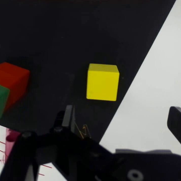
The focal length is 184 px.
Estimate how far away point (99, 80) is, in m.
0.29
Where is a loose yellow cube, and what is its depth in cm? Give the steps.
Position in the image: (102, 84)
Opposite edges: (86, 81), (118, 83)
Span in pixels = √((118 - 86)² + (83 - 81)²) = 32 px
Real span ≈ 5.0 cm
Distance = focal length · real span / span in pixels = 184 · 5.0 / 32 = 28.8 cm
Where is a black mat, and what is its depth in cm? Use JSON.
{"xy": [54, 33], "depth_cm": 32.2}
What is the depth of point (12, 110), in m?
0.39
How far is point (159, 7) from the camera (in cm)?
29.7
